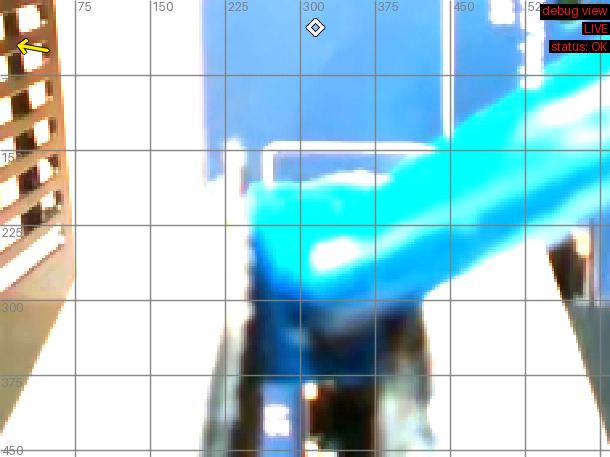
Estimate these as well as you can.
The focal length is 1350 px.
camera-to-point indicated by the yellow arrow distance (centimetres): 49.7
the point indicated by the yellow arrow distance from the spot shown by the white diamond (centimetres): 39.4
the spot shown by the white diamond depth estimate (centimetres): 12.0
